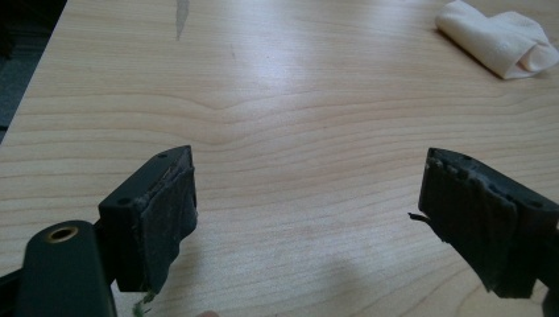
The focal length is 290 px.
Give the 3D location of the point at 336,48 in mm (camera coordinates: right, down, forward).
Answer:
(43, -84, 217)

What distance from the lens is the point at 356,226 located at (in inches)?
4.98

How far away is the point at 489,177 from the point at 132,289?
0.093 m

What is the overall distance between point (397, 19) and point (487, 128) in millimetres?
141

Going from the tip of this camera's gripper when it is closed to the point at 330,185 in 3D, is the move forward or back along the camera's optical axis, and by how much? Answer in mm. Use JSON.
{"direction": "forward", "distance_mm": 24}

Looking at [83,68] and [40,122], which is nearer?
[40,122]

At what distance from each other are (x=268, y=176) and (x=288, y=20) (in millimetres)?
153

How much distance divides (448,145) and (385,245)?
86 millimetres

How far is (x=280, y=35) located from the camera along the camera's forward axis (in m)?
0.213

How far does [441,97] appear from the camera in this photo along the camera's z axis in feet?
0.663

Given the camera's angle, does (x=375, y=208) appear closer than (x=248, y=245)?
No

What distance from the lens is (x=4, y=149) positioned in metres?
0.118

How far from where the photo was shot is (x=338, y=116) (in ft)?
0.554

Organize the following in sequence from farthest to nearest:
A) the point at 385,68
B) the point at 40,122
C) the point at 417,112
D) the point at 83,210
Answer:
the point at 385,68, the point at 417,112, the point at 40,122, the point at 83,210

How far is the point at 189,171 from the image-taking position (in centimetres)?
8.9

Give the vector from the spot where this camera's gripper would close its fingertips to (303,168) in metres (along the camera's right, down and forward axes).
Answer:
(0.002, -0.003, 0.028)

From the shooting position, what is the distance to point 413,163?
0.515 feet

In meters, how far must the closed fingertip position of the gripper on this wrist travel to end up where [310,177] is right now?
0.025

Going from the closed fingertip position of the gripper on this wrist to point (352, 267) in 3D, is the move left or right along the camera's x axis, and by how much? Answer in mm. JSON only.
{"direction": "right", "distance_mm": 20}

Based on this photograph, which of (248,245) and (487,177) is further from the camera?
(248,245)

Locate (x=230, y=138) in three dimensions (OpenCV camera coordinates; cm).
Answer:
(-2.5, -1.0, 14.4)

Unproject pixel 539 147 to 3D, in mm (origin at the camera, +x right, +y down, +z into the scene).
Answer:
(172, -8, 188)

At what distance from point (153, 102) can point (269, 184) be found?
7.6 centimetres

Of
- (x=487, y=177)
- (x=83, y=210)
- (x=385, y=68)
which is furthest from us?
(x=385, y=68)

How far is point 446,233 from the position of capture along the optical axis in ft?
0.279

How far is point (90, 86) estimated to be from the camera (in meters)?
0.148

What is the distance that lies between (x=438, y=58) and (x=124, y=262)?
0.864 ft
